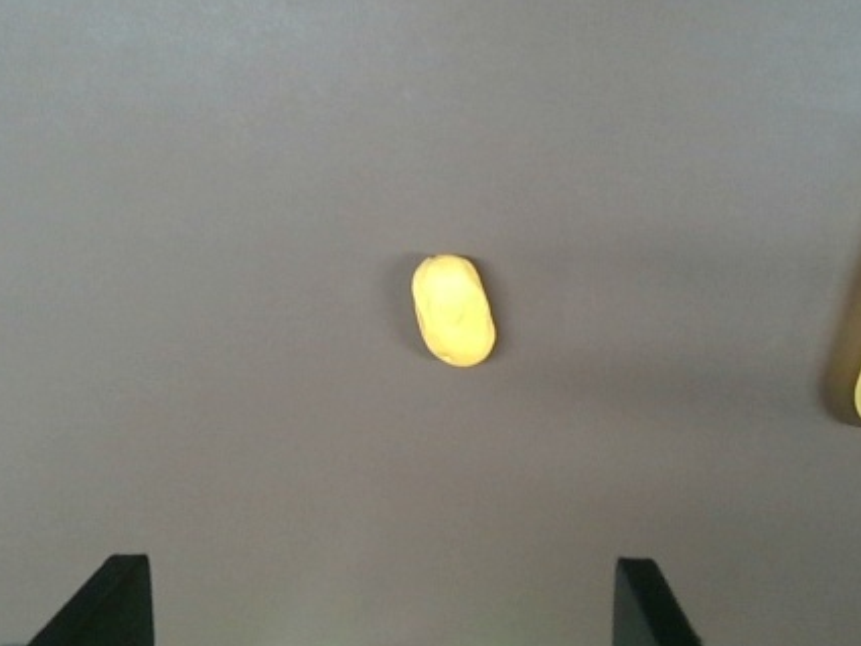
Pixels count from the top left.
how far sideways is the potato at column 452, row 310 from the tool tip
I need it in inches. Probably 1 inch to the right.
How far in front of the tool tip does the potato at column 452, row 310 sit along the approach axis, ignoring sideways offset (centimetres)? The potato at column 452, row 310 is 41 centimetres ahead.
